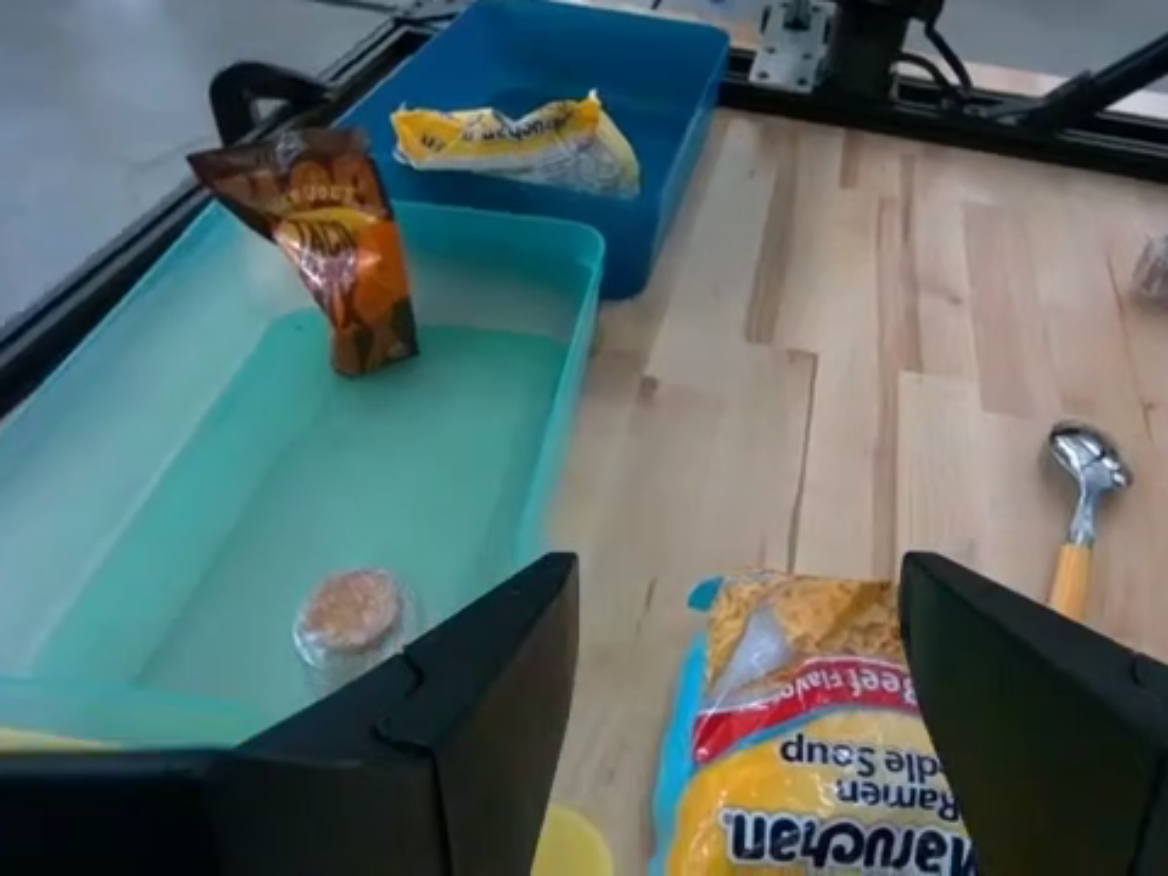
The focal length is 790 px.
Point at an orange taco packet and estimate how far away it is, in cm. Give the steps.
Location: (295, 181)
Edge pixels: (273, 138), (357, 374)
Span in pixels = √((357 − 273)² + (374 − 138)²) = 251 px
True span ≈ 10.9 cm
Distance = focal length × true span ÷ span in pixels = 790 × 10.9 ÷ 251 = 34.3 cm
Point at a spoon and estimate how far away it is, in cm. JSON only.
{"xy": [1086, 451], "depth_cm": 38.0}
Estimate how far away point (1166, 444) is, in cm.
40.4
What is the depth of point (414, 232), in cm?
38.6
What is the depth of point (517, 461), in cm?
36.1
